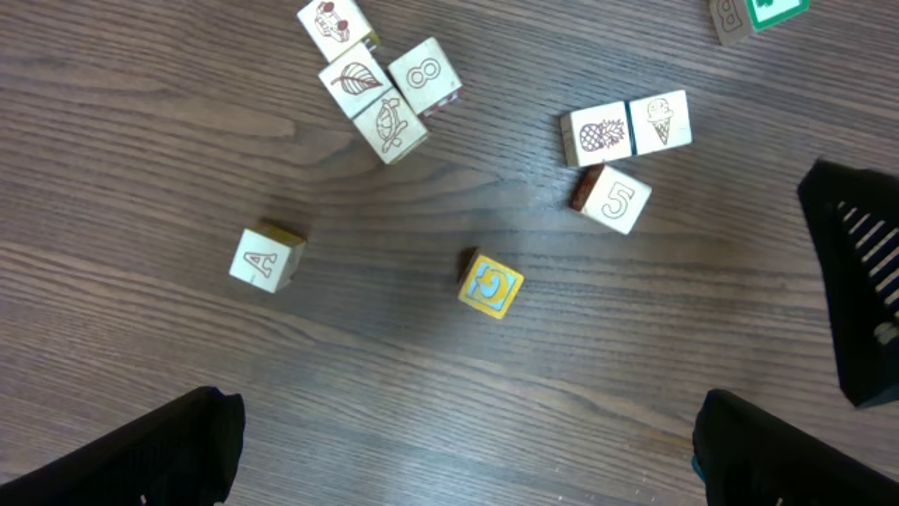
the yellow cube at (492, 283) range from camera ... 0.265 m.
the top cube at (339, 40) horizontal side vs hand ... Left.
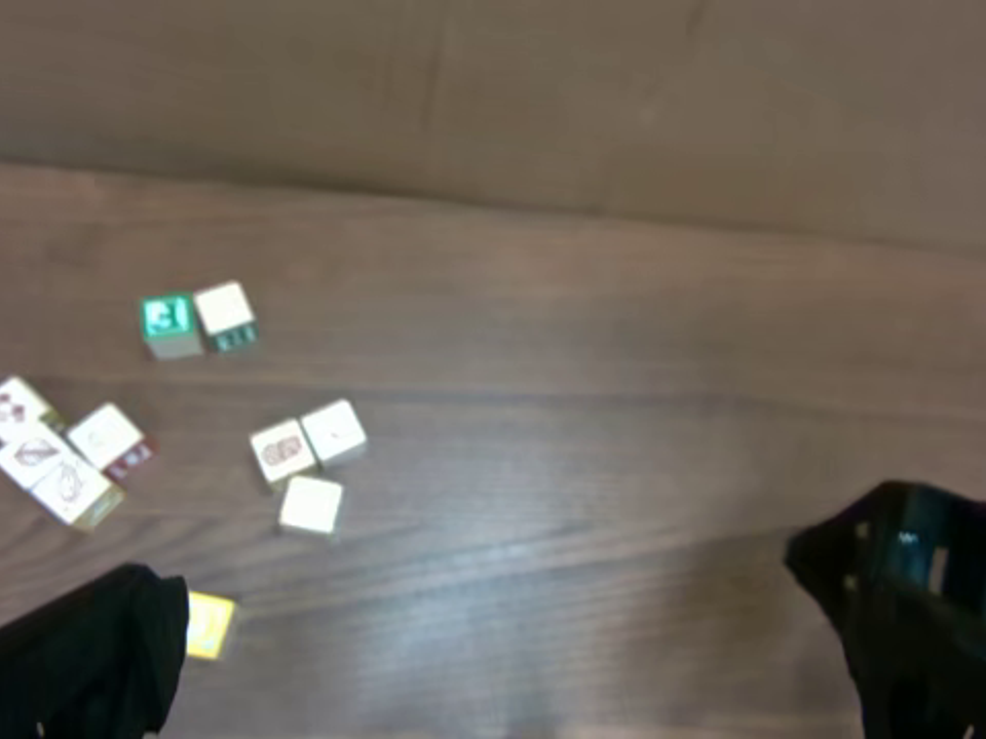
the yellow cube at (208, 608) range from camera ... 0.360 m.
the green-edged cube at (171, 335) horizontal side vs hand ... Left.
